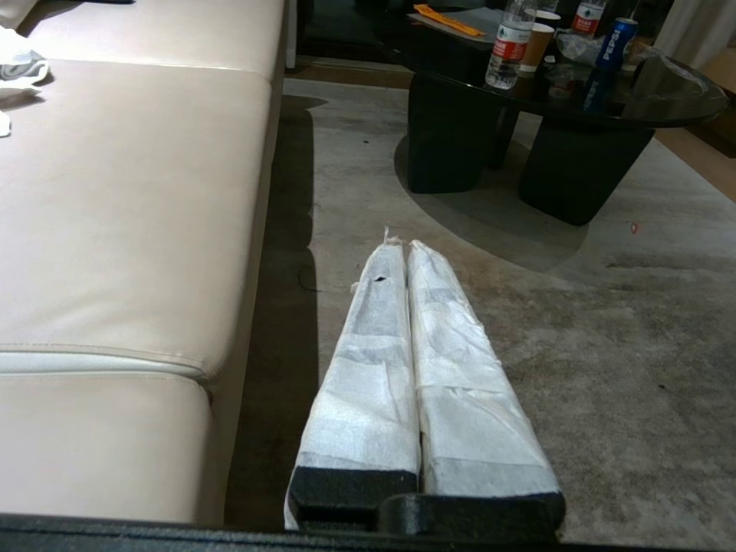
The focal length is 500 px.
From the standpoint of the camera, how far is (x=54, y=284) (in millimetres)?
448

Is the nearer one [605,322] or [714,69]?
[605,322]

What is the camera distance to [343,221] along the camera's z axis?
53.54 inches

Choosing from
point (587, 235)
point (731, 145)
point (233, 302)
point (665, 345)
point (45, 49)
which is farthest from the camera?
point (731, 145)

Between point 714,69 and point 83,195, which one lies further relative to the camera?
point 714,69

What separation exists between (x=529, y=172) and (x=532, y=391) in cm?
75.9

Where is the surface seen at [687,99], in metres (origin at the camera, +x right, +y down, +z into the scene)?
(0.747, -0.414, 1.182)

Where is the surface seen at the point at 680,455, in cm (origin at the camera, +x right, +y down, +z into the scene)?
(57.5, 33.1, 92.0)

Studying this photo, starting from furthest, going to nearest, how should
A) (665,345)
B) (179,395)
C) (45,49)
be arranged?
(665,345) → (45,49) → (179,395)

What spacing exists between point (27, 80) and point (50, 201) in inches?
13.80

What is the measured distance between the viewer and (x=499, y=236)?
55.18 inches

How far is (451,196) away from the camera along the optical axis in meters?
1.542

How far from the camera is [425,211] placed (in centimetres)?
145.1

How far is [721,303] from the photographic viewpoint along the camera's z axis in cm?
130.1

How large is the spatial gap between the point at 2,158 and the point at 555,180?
4.325 feet

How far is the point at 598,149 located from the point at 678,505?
87.5 cm

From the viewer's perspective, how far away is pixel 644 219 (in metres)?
1.595

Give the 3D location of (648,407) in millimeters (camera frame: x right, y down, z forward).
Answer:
(558, 263, 997)

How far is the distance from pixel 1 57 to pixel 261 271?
1.984ft

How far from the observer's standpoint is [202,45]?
1.045 meters

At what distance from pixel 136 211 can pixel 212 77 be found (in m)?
0.467

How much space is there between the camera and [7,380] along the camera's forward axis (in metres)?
0.367

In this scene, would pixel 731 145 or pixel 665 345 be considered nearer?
pixel 665 345
